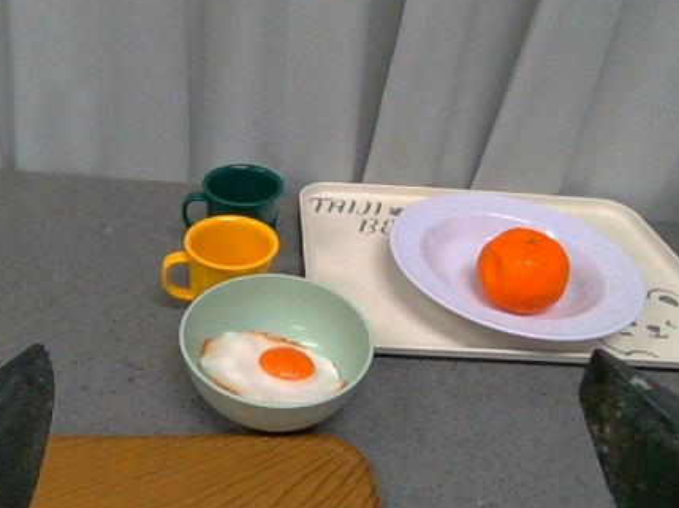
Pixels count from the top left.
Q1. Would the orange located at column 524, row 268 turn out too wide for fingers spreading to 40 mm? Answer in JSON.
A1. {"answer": true}

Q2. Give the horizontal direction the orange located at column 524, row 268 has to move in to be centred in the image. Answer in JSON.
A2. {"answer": "left"}

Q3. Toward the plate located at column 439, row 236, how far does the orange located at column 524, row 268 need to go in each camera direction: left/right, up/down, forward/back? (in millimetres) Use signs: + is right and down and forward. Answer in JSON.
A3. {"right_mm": -39, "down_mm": -29, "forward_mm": 112}

